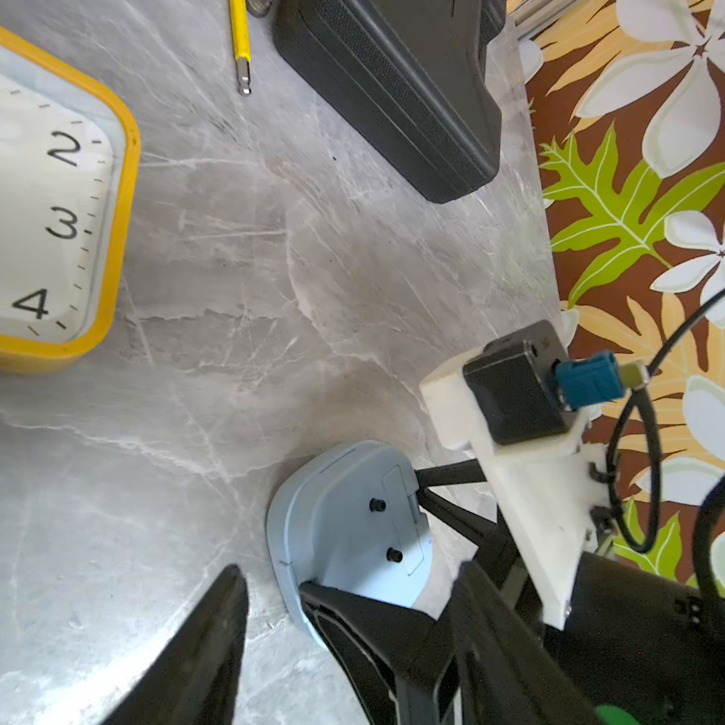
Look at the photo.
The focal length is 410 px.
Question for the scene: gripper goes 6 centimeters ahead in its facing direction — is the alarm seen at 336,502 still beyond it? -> Yes
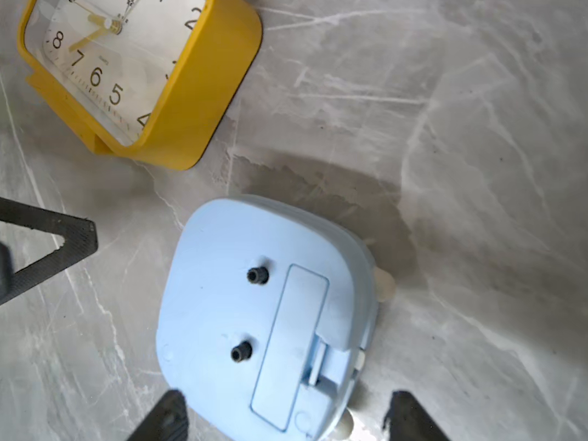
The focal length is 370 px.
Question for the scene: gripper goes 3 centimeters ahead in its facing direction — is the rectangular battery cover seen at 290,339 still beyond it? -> Yes
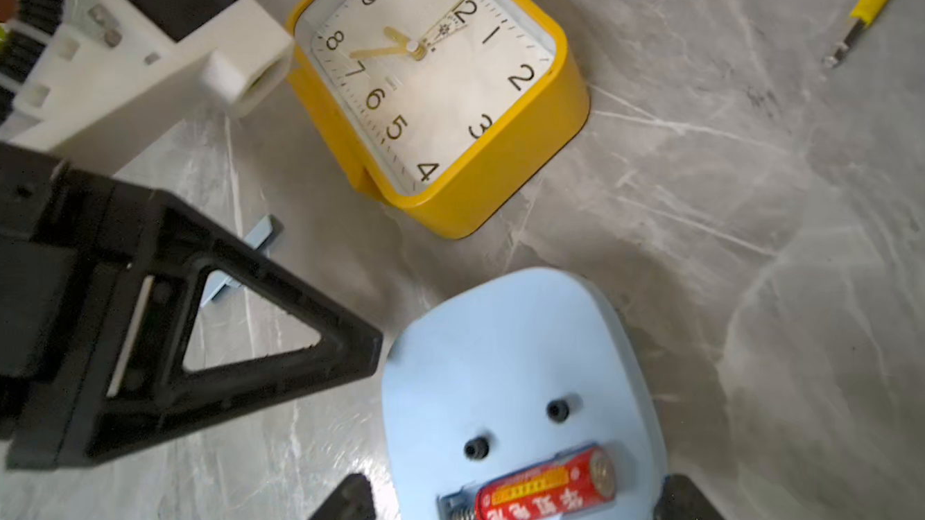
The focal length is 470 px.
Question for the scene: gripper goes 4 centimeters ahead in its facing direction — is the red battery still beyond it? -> No
